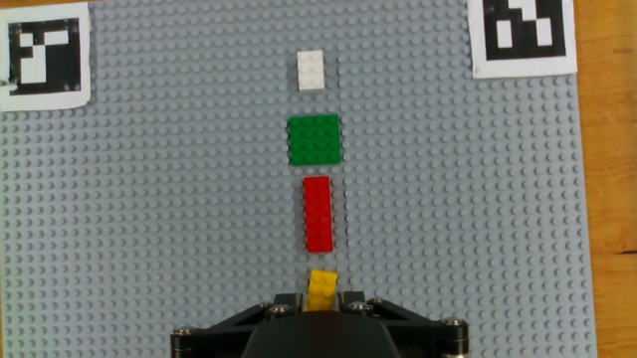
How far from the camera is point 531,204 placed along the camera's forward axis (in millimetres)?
281

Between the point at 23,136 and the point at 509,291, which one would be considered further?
the point at 23,136

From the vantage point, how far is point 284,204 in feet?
0.947

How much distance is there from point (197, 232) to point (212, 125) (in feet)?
0.229

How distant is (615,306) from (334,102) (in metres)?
0.216

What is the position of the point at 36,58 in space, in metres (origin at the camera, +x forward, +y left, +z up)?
(0.300, 0.191, 0.085)

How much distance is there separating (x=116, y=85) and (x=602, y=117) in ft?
1.027

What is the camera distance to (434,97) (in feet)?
0.942

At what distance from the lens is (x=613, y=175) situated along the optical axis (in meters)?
0.281

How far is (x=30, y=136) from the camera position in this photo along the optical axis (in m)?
0.300

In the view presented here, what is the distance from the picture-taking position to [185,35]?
0.976ft

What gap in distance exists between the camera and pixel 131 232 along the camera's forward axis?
0.292m

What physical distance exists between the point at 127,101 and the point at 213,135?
6.2 cm

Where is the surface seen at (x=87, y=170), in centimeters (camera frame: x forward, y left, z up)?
(29.7, 15.5, 1.0)

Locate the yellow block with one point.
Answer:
(321, 289)

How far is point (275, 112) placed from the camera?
0.292 m
